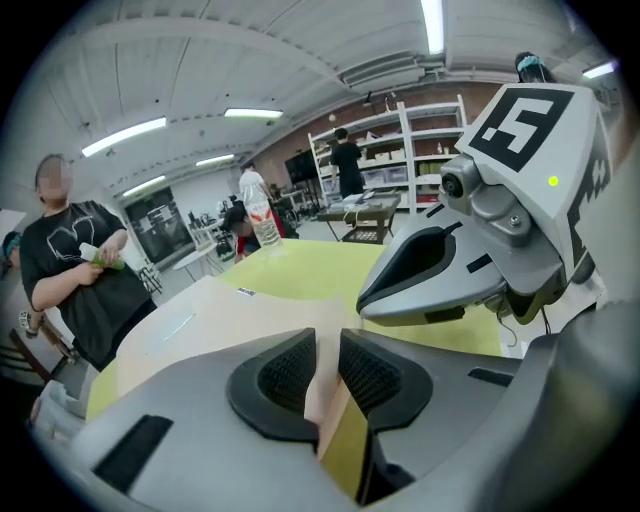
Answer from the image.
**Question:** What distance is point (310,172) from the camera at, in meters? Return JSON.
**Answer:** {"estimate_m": 3.830}

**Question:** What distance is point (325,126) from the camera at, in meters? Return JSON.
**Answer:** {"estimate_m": 3.129}

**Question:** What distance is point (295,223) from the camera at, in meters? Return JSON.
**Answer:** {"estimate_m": 3.691}

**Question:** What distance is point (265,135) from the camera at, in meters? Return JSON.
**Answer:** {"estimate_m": 3.937}

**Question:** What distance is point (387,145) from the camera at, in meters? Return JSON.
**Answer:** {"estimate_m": 2.548}

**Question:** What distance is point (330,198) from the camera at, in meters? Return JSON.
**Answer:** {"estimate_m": 3.649}

